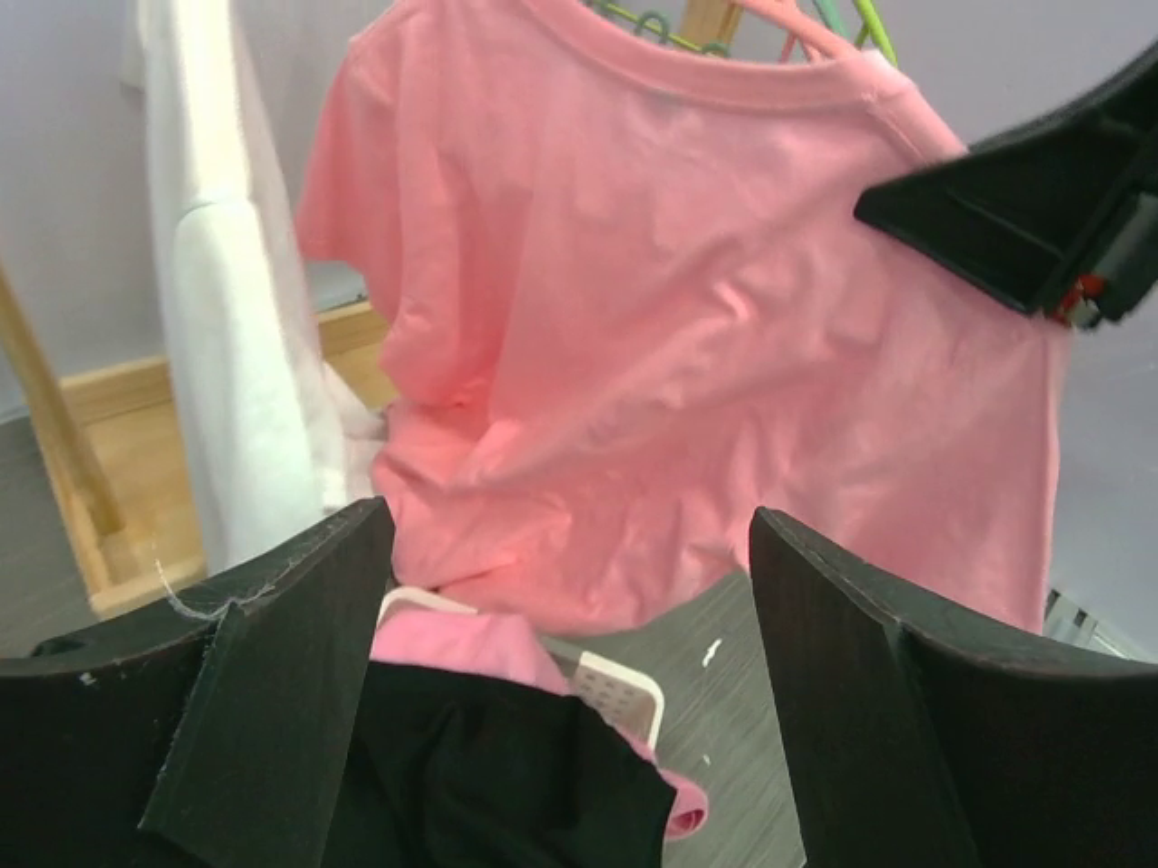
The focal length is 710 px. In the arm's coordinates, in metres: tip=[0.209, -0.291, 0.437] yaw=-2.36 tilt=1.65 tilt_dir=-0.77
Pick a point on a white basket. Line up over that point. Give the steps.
White basket: at (628, 697)
Spot straight below the gripper: (467, 837)
Offset right in the picture ≈ 0.108 m
Offset up in the picture ≈ 0.121 m
Picture right, in the arm's axes = (cos(yaw), sin(yaw)) = (cos(-2.36), sin(-2.36)) = (-0.710, -0.704)
Picture up, in the arm's axes = (-sin(yaw), cos(yaw)) = (0.704, -0.710)
Move = offset right × picture right + offset up × picture up = 0.108 × (-0.710, -0.704) + 0.121 × (0.704, -0.710) = (0.009, -0.162) m
Goal = tip + move = (0.209, -0.291) + (0.009, -0.162) = (0.218, -0.453) m
Length of the move = √(0.009² + (-0.162)²) = 0.162 m
Lined up to begin with (within 0.02 m)? 0.162 ≥ 0.02, so no
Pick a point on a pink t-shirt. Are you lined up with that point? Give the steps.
Pink t-shirt: at (654, 339)
Spot straight below the gripper: (467, 837)
Offset right in the picture ≈ 0.064 m
Offset up in the picture ≈ 0.207 m
Picture right, in the arm's axes = (cos(yaw), sin(yaw)) = (cos(-2.36), sin(-2.36)) = (-0.710, -0.704)
Picture up, in the arm's axes = (-sin(yaw), cos(yaw)) = (0.704, -0.710)
Move = offset right × picture right + offset up × picture up = 0.064 × (-0.710, -0.704) + 0.207 × (0.704, -0.710) = (0.100, -0.192) m
Goal = tip + move = (0.209, -0.291) + (0.100, -0.192) = (0.309, -0.483) m
Length of the move = √(0.100² + (-0.192)²) = 0.216 m
Lined up (within 0.02 m)? 0.216 ≥ 0.02, so no
